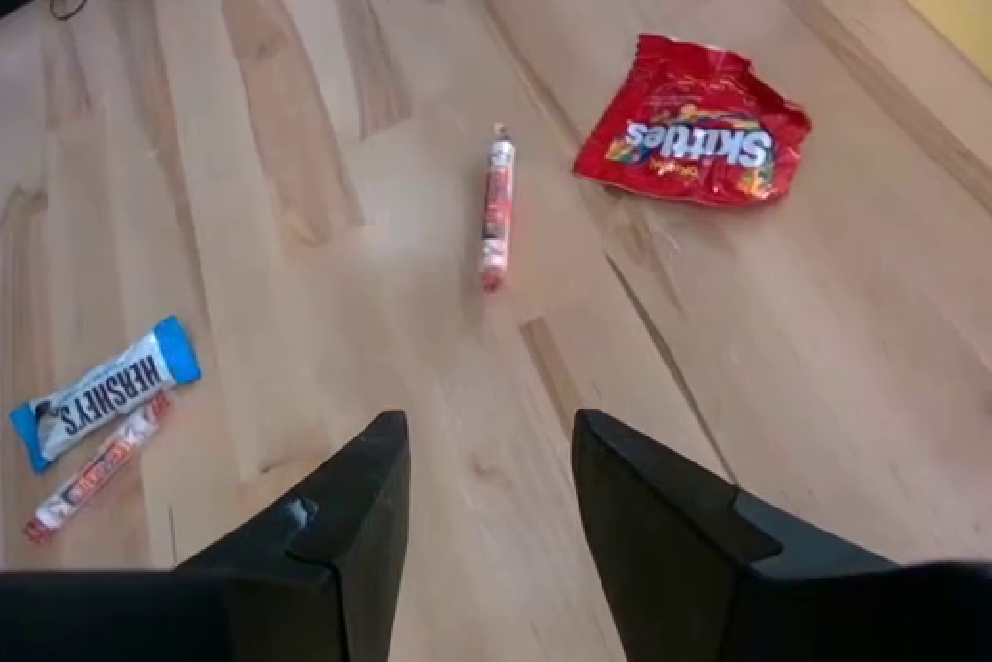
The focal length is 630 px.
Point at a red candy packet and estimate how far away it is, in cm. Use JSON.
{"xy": [695, 139], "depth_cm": 24.8}
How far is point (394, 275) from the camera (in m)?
0.275
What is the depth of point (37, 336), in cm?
32.5
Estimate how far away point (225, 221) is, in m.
0.317
